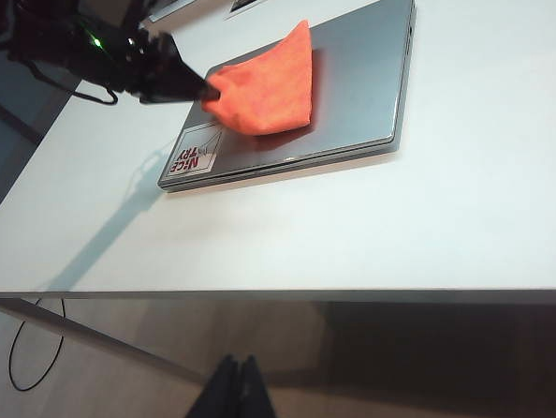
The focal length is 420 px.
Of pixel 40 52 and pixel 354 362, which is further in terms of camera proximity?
pixel 354 362

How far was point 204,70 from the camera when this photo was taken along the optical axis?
2.424 ft

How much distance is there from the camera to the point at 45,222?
0.741 metres

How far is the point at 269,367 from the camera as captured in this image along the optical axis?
127.3 cm

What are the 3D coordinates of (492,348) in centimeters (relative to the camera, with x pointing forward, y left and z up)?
(99.1, -49.9, -32.3)

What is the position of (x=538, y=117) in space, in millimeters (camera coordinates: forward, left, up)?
(336, -206, 72)

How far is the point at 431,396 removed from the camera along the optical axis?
3.278 ft

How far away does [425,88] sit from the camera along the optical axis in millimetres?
422

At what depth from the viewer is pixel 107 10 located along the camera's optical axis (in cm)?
106.9

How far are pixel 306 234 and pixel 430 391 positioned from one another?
803mm

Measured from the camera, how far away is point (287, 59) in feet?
1.685

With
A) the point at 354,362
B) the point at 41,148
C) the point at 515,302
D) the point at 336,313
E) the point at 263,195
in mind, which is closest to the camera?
the point at 515,302

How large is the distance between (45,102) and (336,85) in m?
3.232

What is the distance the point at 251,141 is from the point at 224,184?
2.41 inches

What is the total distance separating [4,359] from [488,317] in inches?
86.58

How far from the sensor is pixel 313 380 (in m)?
1.178

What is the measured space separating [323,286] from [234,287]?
9.7 cm

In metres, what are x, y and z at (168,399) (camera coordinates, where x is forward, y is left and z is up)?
(1.409, 0.358, -0.626)

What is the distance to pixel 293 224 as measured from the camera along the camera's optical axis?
416mm

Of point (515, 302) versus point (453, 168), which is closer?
point (515, 302)

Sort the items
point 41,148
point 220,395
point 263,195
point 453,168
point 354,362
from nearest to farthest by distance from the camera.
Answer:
point 220,395
point 453,168
point 263,195
point 41,148
point 354,362

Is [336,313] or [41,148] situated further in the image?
[336,313]

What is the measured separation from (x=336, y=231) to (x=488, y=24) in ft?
0.855
